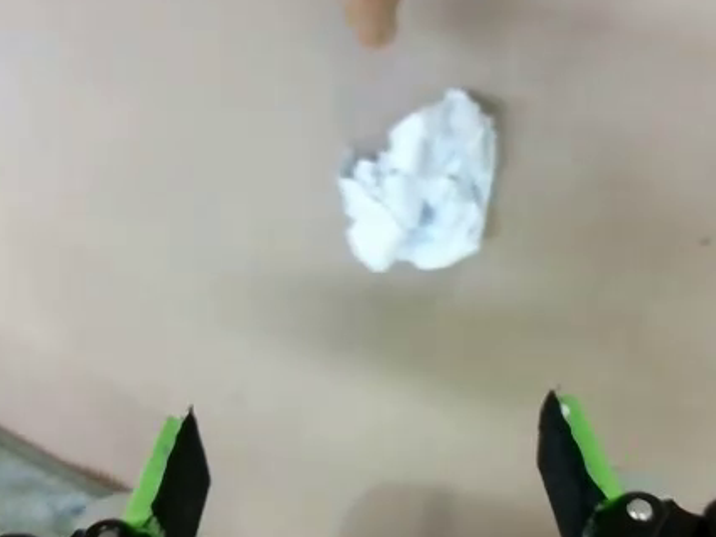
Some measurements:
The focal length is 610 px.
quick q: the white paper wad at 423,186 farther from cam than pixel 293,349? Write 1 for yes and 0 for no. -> 0
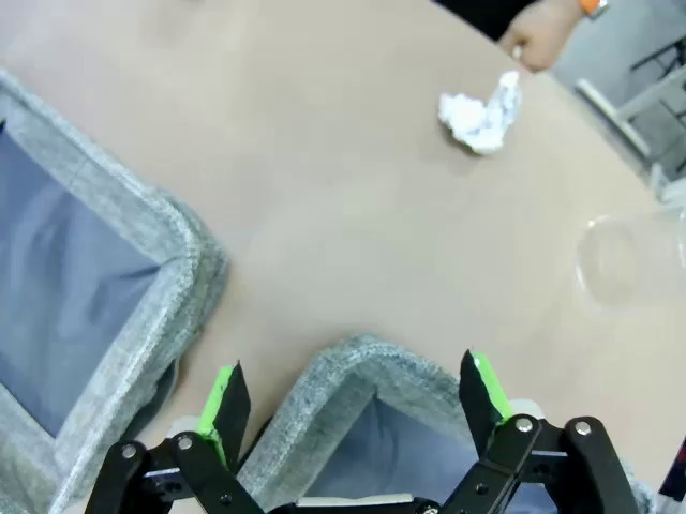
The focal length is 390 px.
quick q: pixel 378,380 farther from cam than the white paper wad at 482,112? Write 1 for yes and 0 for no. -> 0
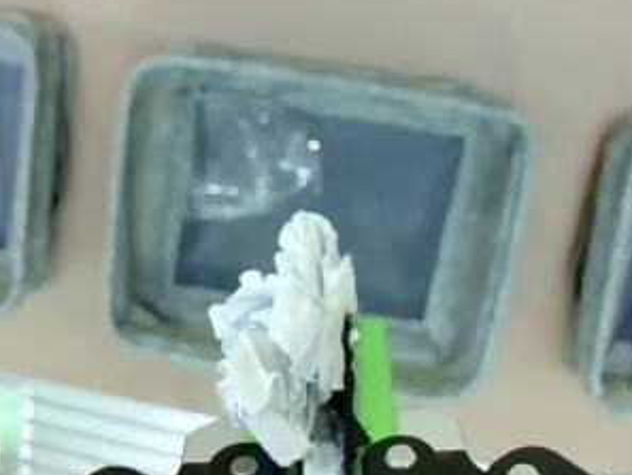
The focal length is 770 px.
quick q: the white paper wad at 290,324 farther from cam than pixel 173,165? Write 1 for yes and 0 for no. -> 0
